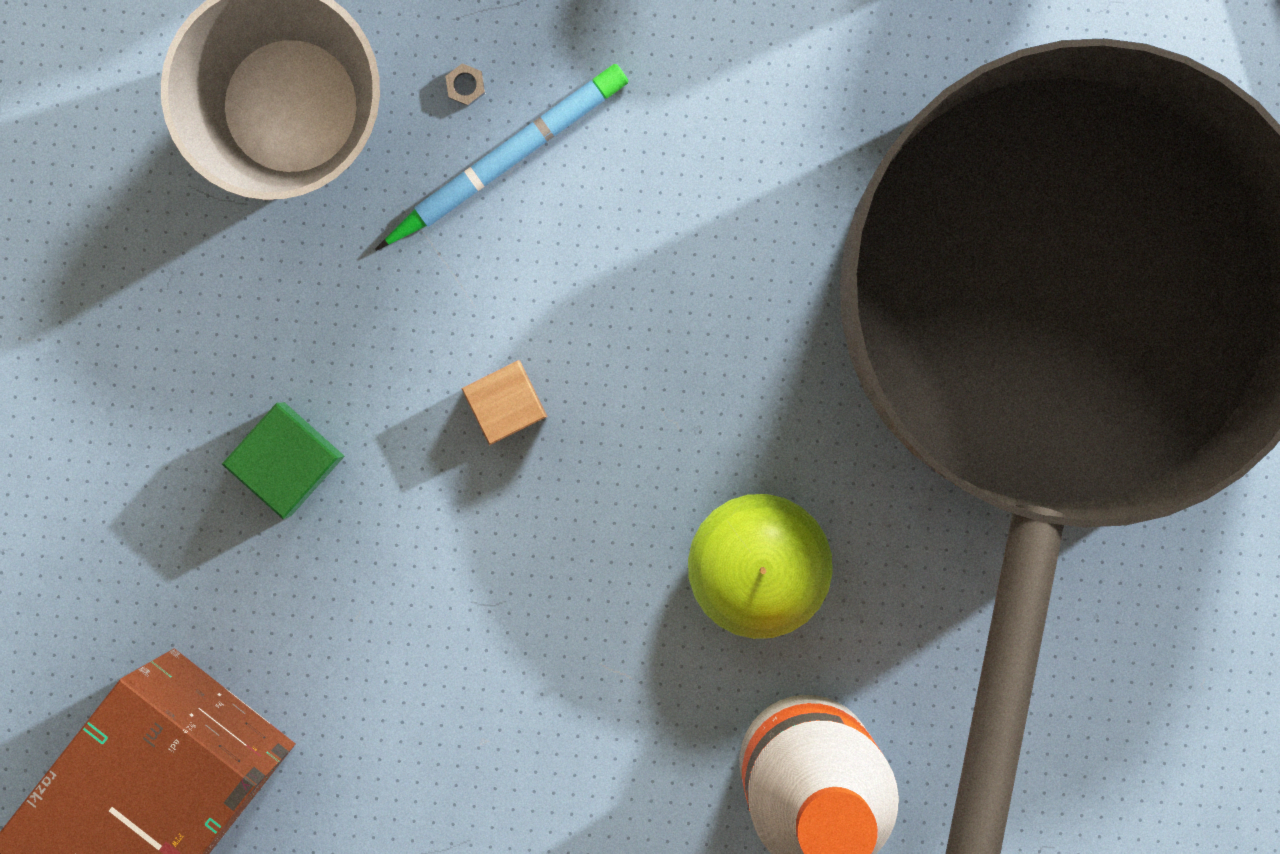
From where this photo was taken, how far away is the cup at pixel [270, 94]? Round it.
approximately 1.5m
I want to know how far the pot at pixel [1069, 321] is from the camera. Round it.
approximately 1.5m
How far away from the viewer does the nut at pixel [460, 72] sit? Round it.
approximately 1.5m
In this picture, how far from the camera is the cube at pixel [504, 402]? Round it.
approximately 1.4m
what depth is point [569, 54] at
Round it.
approximately 1.5m
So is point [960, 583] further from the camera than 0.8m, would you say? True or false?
true
